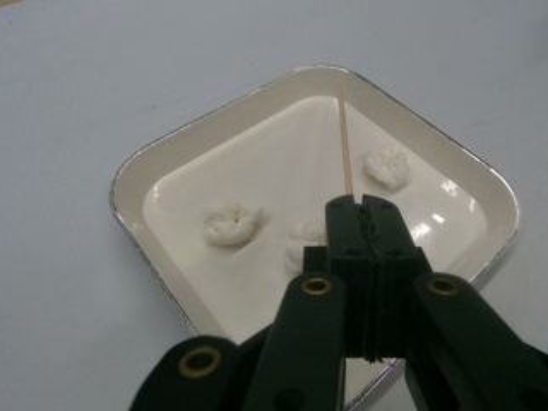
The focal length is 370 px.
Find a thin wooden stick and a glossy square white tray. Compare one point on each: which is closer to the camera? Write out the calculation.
Thin wooden stick: pixel (341, 96), depth ≈ 22.8 cm
Glossy square white tray: pixel (256, 153), depth ≈ 20.5 cm
Compare the depths: 20.5 < 22.8
Closer to the camera: glossy square white tray
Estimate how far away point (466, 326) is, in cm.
6.1
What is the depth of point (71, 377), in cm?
14.2
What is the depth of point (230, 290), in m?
0.16
